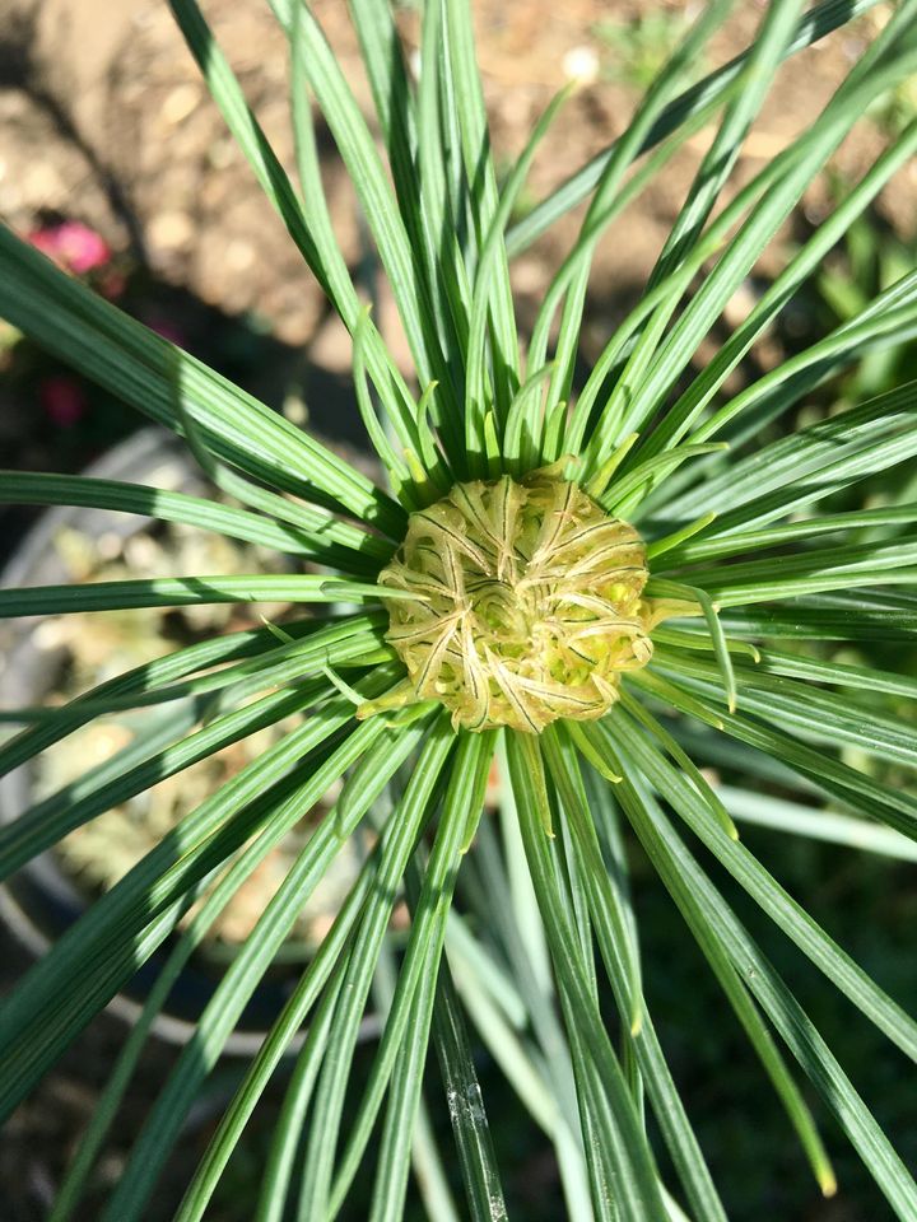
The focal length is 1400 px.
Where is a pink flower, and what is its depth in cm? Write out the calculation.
Position in the image: (73, 246)
Opposite edges: (29, 234), (110, 257)
Span in pixels = sqrt((110 - 29)^2 + (257 - 234)^2) = 84 px
Physical span: about 3.3 cm
Depth = focal length * physical span / span in pixels = 1400 * 3.3 / 84 = 55.0 cm
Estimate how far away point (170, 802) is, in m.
0.47
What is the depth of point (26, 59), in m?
0.60
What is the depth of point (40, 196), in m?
0.59
